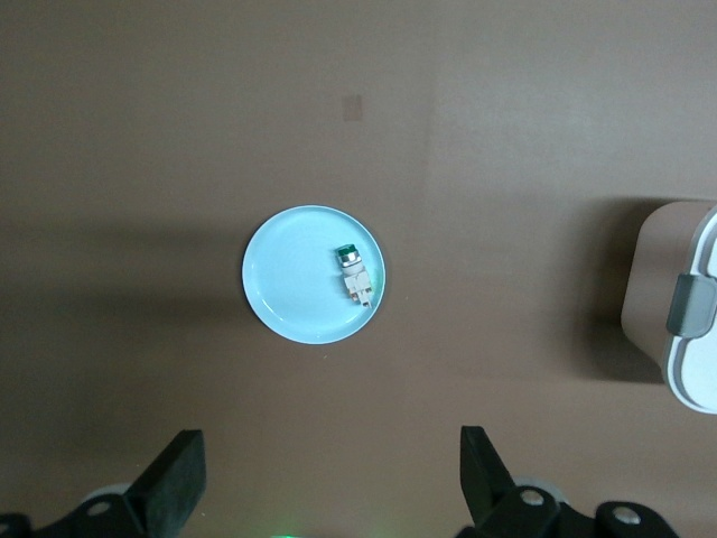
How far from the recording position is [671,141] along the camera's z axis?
1.764 ft

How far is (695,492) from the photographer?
0.654 metres

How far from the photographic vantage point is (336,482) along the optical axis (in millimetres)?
653

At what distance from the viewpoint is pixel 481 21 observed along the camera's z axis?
0.507 meters

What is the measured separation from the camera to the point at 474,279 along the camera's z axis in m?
0.580

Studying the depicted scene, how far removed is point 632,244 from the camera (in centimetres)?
56.8

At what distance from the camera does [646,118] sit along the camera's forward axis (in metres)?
0.531

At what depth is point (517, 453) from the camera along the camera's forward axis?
0.640 m

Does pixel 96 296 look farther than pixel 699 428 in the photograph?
No

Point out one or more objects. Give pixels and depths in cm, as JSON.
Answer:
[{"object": "light blue plate", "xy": [285, 280], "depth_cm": 57.6}, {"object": "small green-and-white component", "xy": [356, 276], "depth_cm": 54.5}]

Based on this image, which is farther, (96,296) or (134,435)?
(134,435)

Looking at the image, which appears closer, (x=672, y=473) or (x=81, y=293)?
(x=81, y=293)

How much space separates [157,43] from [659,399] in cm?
81.9

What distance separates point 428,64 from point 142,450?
666mm

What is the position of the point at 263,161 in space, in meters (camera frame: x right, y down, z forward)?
(-0.123, -0.141, 0.545)

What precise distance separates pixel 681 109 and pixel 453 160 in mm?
285

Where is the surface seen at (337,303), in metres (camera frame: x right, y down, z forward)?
(-0.033, 0.039, 0.584)

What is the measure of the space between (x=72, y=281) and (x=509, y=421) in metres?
0.640
